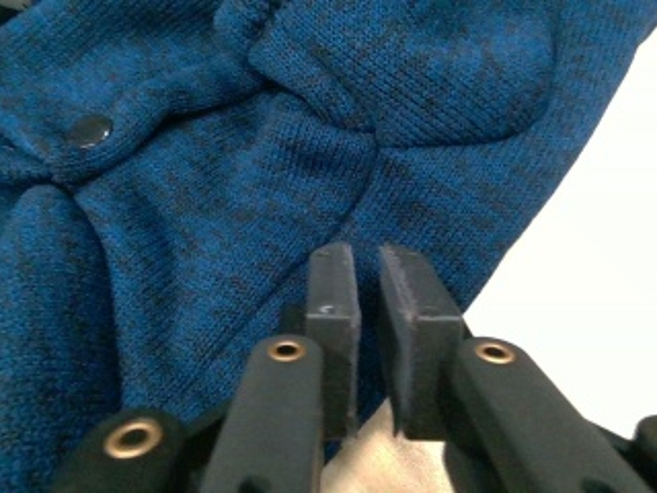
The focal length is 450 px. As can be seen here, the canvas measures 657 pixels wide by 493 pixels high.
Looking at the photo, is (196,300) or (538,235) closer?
(196,300)

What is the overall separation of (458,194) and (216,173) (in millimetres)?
60

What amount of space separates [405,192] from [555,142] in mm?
39

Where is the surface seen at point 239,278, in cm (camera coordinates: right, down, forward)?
(-1.9, 0.7, 9.7)

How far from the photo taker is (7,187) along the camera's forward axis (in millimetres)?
114

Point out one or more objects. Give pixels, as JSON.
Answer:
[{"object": "snap button", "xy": [91, 130]}]

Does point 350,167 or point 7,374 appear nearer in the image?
point 7,374

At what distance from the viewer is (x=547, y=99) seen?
0.113 metres

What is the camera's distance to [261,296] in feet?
0.316

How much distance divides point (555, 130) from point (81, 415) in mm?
124

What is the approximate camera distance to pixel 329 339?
7.1cm

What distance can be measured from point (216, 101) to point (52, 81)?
0.183 feet

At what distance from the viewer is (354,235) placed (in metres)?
0.104

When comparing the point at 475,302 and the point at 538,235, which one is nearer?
the point at 475,302

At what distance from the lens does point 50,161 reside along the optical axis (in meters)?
0.106

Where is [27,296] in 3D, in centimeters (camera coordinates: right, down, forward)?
(-6.2, 1.0, 9.0)

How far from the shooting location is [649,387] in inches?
4.31

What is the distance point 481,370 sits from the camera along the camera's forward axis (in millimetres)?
63
